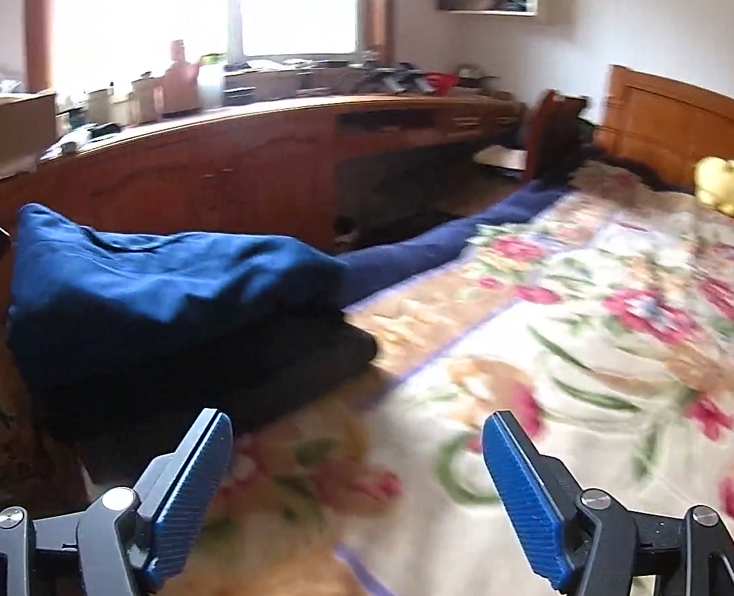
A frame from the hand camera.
Q: Which would the camera see as farther away: the floral bedspread seen at (628, 388) or the spot at pixel (388, 304)? Tell me briefly. Write can't see it for anything that's not in the picture.
A: The spot at pixel (388, 304).
Q: Find the distance between the spot at pixel (285, 144) and the camera. Tell me briefly.
A: 100.3 centimetres, roughly.
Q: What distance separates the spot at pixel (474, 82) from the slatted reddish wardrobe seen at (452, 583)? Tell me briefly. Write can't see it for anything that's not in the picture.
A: can't see it
